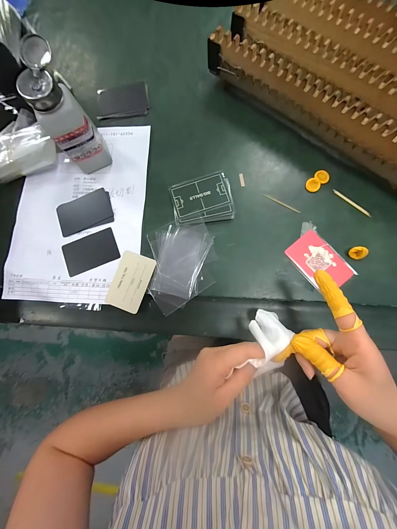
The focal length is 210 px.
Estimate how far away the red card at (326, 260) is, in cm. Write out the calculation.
Endpoints: (296, 240), (341, 285)
Physical size ~ 9.3 cm
Size in pixels = sqrt((341 - 296)**2 + (285 - 240)**2) = 64 px
Distance = focal length * physical size / size in pixels = 210 * 9.3 / 64 = 30.5 cm
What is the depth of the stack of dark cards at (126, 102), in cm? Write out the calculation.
Endpoints: (97, 103), (148, 97)
Physical size ~ 9.2 cm
Size in pixels = sqrt((148 - 97)**2 + (103 - 97)**2) = 51 px
Distance = focal length * physical size / size in pixels = 210 * 9.2 / 51 = 37.9 cm
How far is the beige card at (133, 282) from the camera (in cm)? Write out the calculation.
Endpoints: (140, 254), (119, 308)
Physical size ~ 8.8 cm
Size in pixels = sqrt((140 - 119)**2 + (308 - 254)**2) = 58 px
Distance = focal length * physical size / size in pixels = 210 * 8.8 / 58 = 31.9 cm
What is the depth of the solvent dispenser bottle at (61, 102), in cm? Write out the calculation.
Endpoints: (22, 38), (99, 170)
Physical size ~ 21.3 cm
Size in pixels = sqrt((99 - 22)**2 + (170 - 38)**2) = 153 px
Distance = focal length * physical size / size in pixels = 210 * 21.3 / 153 = 29.2 cm
